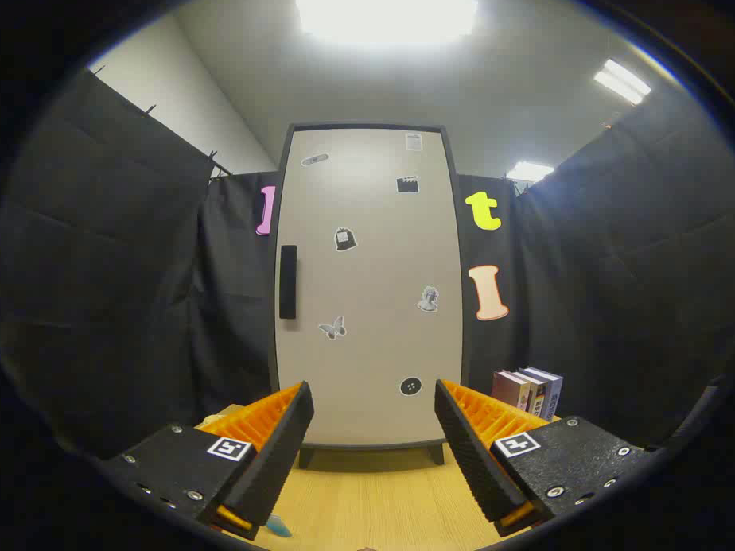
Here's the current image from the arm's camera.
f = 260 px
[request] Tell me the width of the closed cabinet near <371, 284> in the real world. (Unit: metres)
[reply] My estimate is 0.326 m.
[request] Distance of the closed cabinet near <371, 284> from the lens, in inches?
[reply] Somewhere near 17.4 in.
